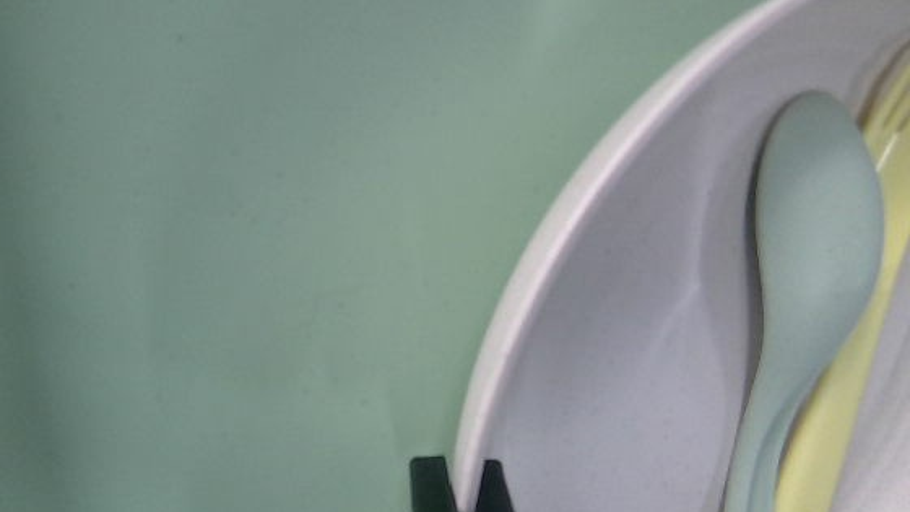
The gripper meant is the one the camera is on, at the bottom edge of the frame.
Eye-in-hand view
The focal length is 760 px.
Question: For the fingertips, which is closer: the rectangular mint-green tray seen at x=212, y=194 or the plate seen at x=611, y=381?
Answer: the plate

